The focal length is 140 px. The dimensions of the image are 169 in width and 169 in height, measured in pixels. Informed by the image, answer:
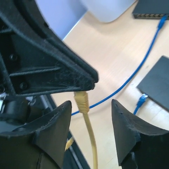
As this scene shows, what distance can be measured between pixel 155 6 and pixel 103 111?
12.96 inches

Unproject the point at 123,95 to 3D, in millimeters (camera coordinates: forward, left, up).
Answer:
(364, -103, -30)

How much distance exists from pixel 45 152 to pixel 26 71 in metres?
0.090

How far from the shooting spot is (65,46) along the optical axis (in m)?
0.145

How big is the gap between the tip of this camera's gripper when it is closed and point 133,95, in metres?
0.230

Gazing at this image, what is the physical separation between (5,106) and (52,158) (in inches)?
14.84

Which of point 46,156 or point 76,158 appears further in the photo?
point 76,158

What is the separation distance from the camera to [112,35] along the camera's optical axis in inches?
18.42

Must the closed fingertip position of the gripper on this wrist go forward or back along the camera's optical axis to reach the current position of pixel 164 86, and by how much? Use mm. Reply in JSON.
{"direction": "forward", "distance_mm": 135}

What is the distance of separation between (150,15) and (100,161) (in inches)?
16.47

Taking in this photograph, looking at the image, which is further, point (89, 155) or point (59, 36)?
point (59, 36)

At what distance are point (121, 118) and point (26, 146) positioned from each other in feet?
0.197

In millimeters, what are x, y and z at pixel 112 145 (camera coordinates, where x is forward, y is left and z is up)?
(331, -69, -149)

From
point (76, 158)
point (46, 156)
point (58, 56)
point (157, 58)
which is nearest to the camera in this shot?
point (46, 156)

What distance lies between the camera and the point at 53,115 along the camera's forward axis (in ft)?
0.339

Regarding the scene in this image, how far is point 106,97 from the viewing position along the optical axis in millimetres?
372

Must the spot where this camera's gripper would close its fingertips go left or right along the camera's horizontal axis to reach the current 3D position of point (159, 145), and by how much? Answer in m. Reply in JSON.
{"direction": "right", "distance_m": 0.017}

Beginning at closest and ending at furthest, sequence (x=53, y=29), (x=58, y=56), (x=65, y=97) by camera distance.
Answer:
(x=58, y=56) < (x=65, y=97) < (x=53, y=29)

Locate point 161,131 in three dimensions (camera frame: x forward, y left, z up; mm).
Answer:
(63, -37, -23)

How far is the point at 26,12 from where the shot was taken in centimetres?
13.9

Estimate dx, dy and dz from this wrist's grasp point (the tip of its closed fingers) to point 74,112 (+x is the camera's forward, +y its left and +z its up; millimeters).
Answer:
(292, 37, -66)

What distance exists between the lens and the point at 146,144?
0.048 metres

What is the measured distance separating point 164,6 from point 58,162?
0.436 metres

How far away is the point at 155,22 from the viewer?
38.4 cm

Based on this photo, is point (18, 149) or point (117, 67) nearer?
point (18, 149)

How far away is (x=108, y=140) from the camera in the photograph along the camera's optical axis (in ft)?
1.124

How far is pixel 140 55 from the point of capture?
37.4cm
